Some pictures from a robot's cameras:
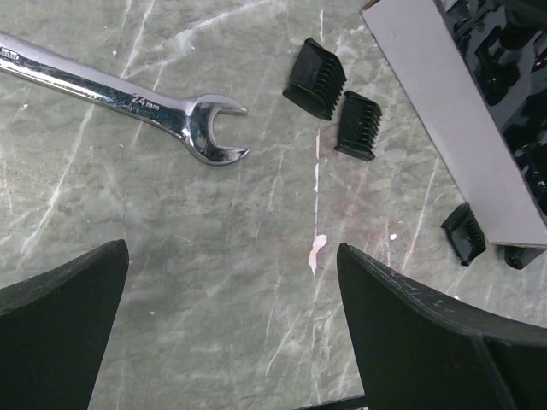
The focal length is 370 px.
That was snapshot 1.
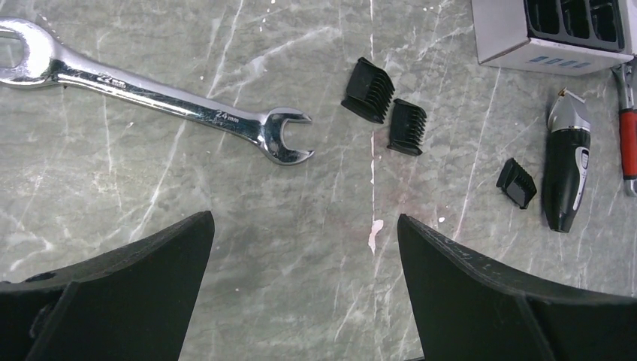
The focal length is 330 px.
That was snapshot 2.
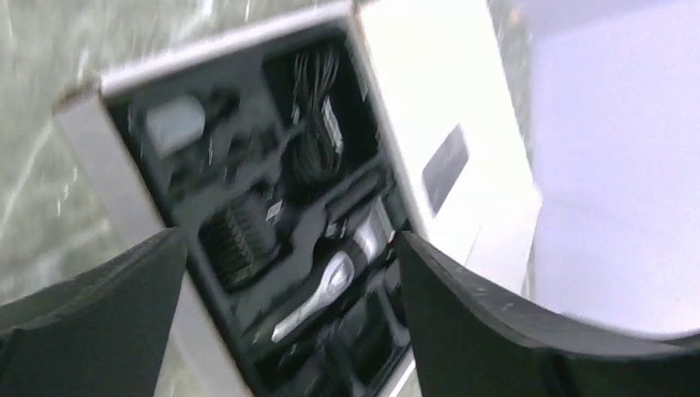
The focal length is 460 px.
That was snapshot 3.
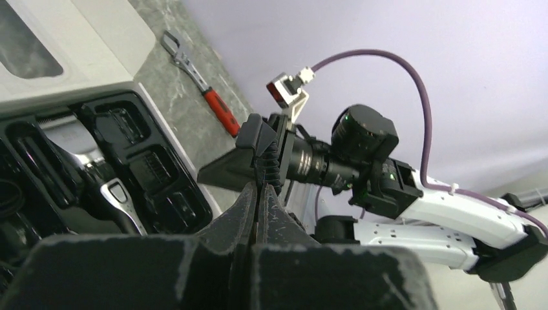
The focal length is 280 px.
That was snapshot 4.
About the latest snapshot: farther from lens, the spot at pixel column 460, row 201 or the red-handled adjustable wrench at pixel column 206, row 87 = The red-handled adjustable wrench at pixel column 206, row 87
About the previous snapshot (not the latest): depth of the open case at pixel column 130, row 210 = 0.23m
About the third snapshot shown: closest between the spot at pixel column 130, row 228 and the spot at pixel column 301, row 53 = The spot at pixel column 130, row 228
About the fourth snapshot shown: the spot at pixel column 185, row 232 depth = 0.34m
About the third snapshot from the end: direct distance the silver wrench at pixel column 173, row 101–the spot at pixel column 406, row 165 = 0.22m
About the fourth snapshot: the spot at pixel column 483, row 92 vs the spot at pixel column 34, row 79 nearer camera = The spot at pixel column 34, row 79
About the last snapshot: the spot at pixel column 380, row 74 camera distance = 0.62m
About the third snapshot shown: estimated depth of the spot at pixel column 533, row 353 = 0.06m
